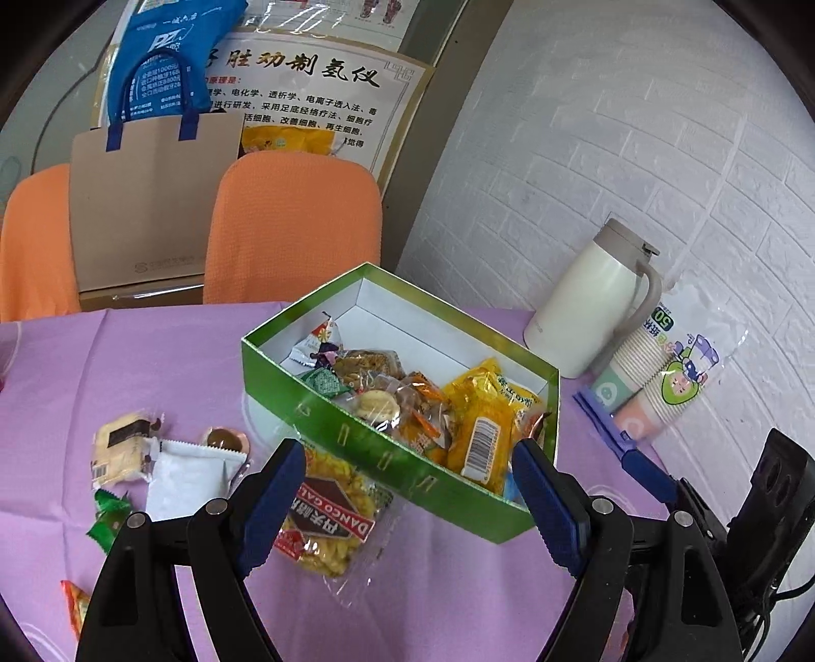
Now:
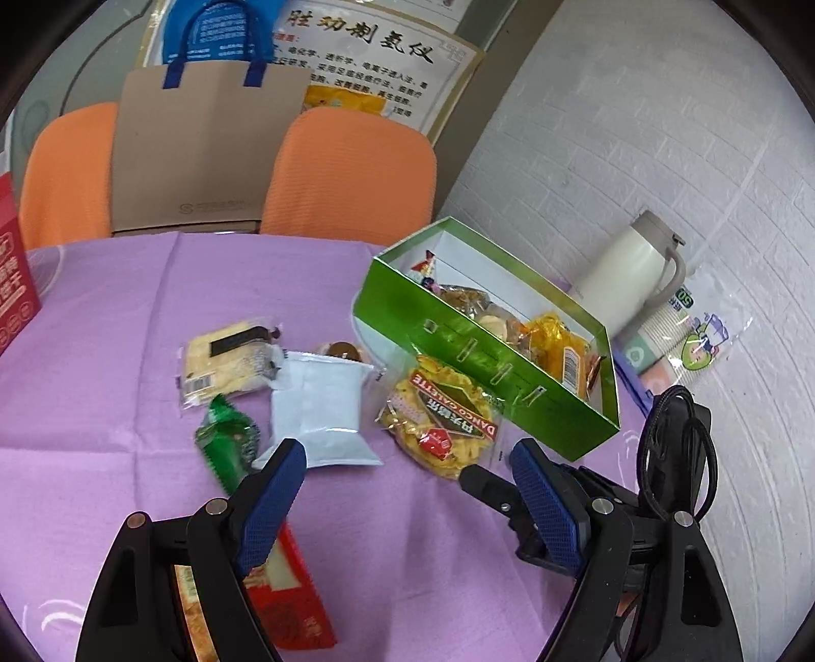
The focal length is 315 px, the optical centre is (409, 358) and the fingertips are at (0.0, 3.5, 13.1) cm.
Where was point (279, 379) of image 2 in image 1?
[154, 472]
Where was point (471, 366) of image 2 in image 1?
[354, 451]
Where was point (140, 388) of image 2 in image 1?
[66, 470]
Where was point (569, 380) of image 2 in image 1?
[475, 463]
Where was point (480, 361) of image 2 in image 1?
[362, 446]
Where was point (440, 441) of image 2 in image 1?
[292, 542]
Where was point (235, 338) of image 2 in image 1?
[124, 430]
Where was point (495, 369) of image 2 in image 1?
[379, 456]
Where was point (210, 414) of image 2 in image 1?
[96, 504]
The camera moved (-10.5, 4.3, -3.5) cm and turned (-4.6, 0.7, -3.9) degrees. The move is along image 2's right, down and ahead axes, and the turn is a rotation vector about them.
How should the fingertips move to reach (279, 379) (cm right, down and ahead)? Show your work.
Same point in image 1: (154, 472)
Lens distortion: too large to triangulate
Depth by eye ≈ 19.7 cm
Right of the camera ≈ -8.7 cm
Down from the camera ≈ 1.4 cm
From the fingertips = (right, down, depth) - fingertips = (-8.7, 1.4, 19.7) - (0.0, 3.5, 13.1) = (-8.7, -2.1, 6.6) cm
Between the fingers? no
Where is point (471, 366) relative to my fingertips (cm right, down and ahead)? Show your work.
Same point in image 1: (354, 451)
Lens distortion: small
Without the rotation = (354, 451) rotated by (4.6, -0.7, 3.9) degrees = (346, 420)
Disparity in x = 346 - 471 = -125 px
Pixels from centre = 346 - 409 = -63 px
Depth = (focal length * move right - pixels from centre * move ahead) / disparity = (315 * (-10.5) - (-63) * (-3.5)) / (-125) = (-3307.5 - 220.5) / (-125) = -3528 / (-125) = 28.2 cm
Right of the camera = (x - centre x) * depth / focal length = (471 - 409) * 28.2 / 315 = 5.6 cm
Down from the camera = (y - centre y) * depth / focal length = (366 - 358) * 28.2 / 315 = 0.7 cm
From the fingertips = (right, down, depth) - fingertips = (5.6, 0.7, 28.2) - (0.0, 3.5, 13.1) = (5.6, -2.8, 15.1) cm
Between the fingers? no
